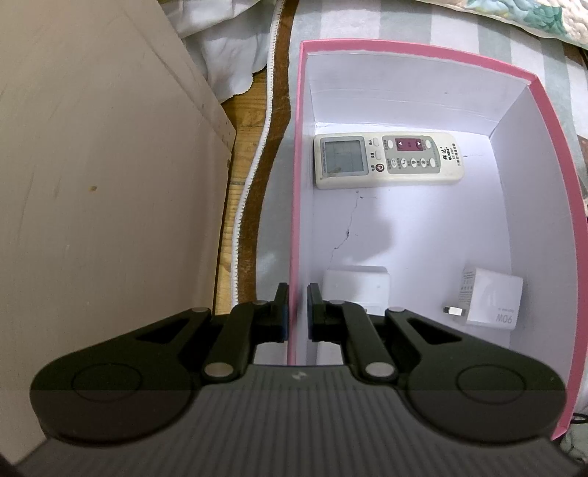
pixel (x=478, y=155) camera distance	9.2 in
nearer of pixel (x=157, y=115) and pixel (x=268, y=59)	Pixel (x=157, y=115)
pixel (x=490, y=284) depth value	7.2 in
